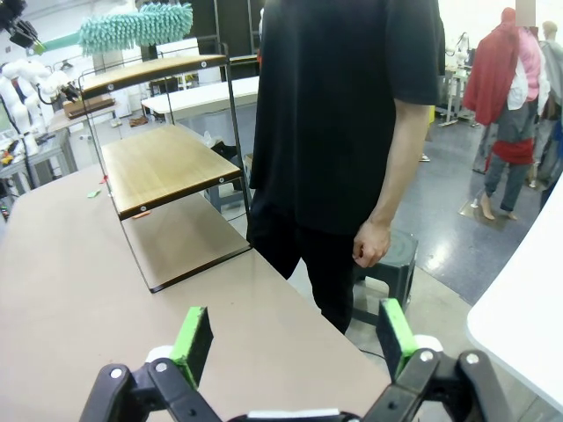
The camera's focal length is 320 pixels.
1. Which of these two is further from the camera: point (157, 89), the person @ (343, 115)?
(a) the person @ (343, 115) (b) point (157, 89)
(b)
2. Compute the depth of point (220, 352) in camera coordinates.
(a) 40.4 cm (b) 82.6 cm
(a)
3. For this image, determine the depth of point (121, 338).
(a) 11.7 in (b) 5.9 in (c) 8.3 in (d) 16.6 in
(d)
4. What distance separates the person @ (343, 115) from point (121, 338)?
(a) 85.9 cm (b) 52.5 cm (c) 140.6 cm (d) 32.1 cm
(b)
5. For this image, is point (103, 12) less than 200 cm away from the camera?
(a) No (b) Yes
(a)
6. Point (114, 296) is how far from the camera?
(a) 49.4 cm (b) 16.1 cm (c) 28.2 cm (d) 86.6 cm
(a)
